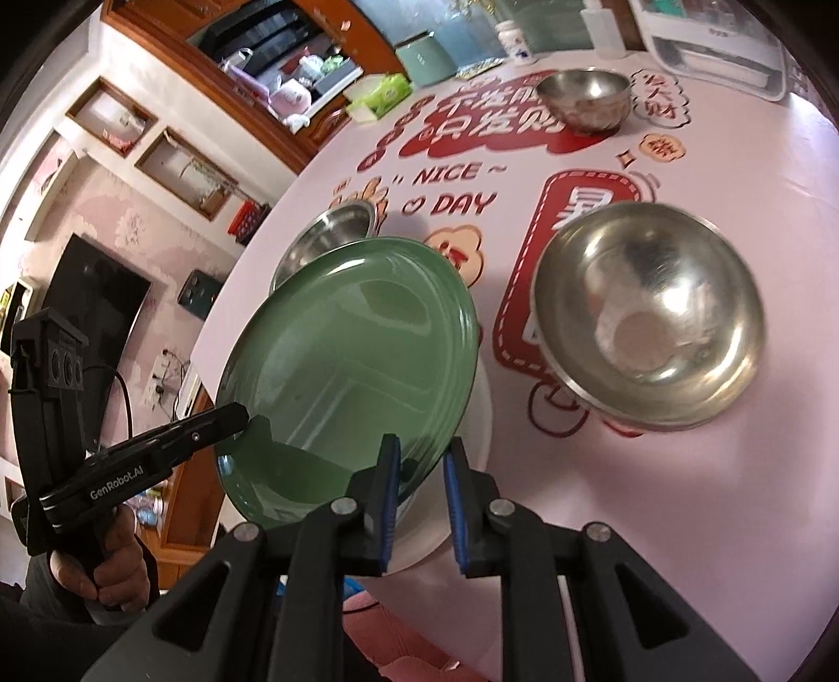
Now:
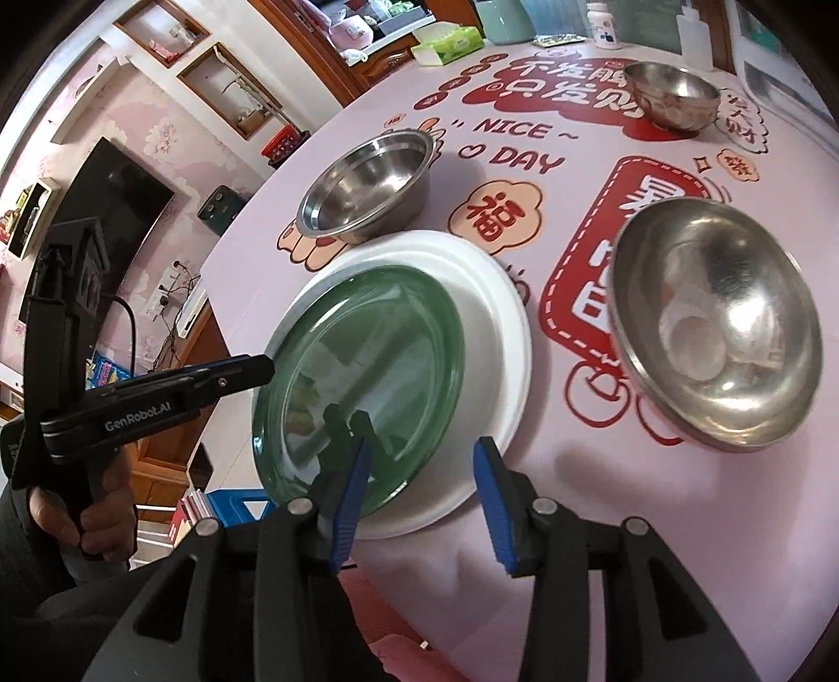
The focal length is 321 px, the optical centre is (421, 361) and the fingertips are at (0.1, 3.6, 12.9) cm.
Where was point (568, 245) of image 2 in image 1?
[510, 278]
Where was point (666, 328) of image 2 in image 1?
[604, 335]
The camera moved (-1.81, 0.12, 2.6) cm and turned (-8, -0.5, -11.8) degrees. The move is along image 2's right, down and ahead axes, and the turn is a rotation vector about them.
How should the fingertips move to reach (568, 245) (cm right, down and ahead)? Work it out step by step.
Match in image 1: (510, 278)
Lens distortion: too large to triangulate
Depth by eye ≈ 19.8 cm
Right of the camera ≈ 10.4 cm
Down from the camera ≈ -8.1 cm
Offset = (right, down, depth) - fingertips = (10.4, -8.1, 19.8) - (0.1, 3.6, 12.9) = (10.3, -11.7, 6.9) cm
Is that point where the fingertips would close? no
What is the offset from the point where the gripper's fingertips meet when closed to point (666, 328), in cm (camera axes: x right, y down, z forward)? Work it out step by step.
Match in image 1: (604, 335)
Lens distortion: too large to triangulate
Depth by eye ≈ 12.3 cm
Right of the camera ≈ 12.1 cm
Down from the camera ≈ -1.6 cm
Offset = (right, down, depth) - fingertips = (12.1, -1.6, 12.3) - (0.1, 3.6, 12.9) = (12.0, -5.2, -0.6) cm
Is that point where the fingertips would close? no
